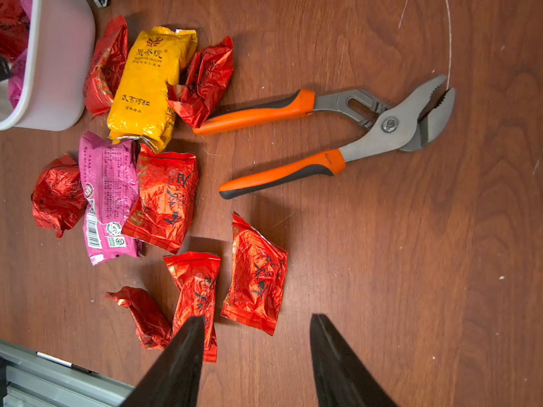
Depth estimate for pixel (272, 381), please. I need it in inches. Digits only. 8.8
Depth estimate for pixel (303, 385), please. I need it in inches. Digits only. 8.6
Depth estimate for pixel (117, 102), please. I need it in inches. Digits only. 7.5
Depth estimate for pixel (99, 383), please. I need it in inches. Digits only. 11.0
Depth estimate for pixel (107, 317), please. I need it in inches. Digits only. 10.5
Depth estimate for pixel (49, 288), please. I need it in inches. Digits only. 11.3
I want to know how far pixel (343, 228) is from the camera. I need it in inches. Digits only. 7.7
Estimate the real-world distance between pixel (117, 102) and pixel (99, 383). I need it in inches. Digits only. 12.6
